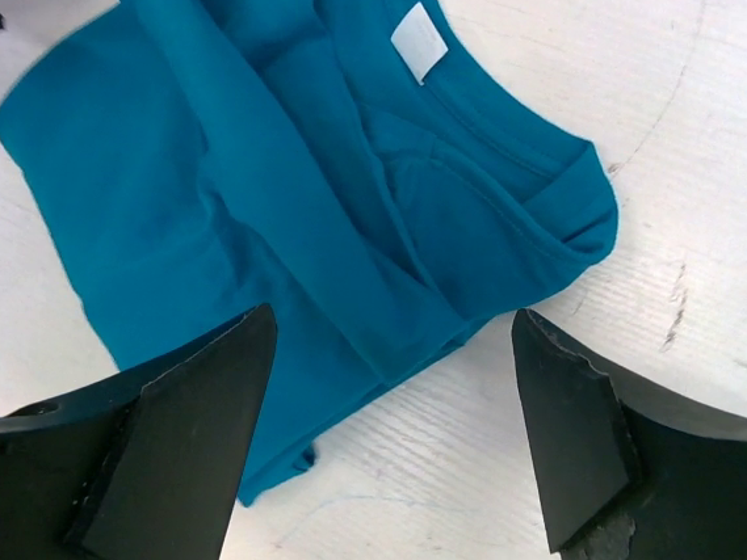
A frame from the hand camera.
Q: Tell me which way the teal cloth seen at (x=231, y=147) should move sideways to be centred in the frame.
A: right
Q: The teal cloth seen at (x=231, y=147) is the target. Which way does the white label have to move in the image to reach it, right or left?
A: left
Q: To get to the white label, does the teal cloth seen at (x=231, y=147) need to travel up or down in the frame?
A: up
Q: Check this for me: is the white label narrower than 8 millimetres?
A: No
